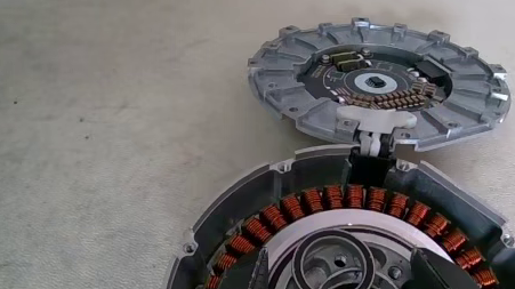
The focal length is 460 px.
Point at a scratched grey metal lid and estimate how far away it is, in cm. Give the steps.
Location: (385, 87)
Edges: (250, 64), (507, 111)
Size in the image = √((507 - 250)² + (111 - 64)²) = 261 px
Physical size ≈ 8.4 cm
Depth = focal length × physical size / size in the image = 460 × 8.4 / 261 = 14.8 cm
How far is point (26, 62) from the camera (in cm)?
17.7
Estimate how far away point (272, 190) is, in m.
0.127
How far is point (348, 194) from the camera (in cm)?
12.7
